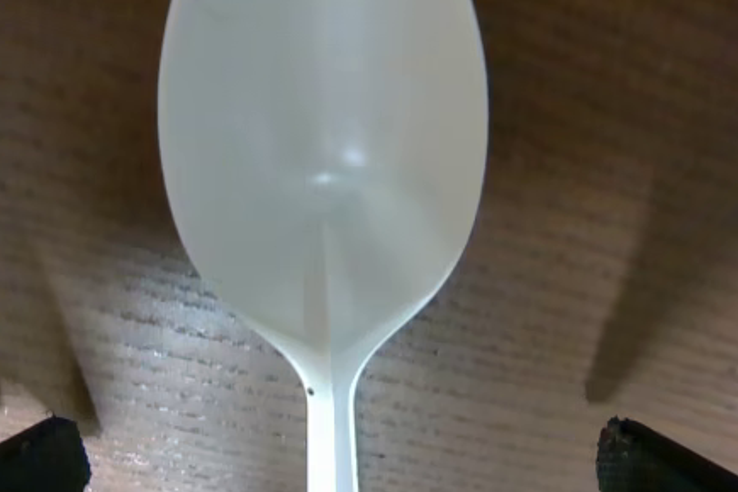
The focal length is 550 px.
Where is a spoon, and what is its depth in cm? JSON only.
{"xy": [324, 104], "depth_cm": 6.8}
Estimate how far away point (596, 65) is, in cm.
7.1
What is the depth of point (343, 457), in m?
0.103
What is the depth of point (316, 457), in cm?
10.3
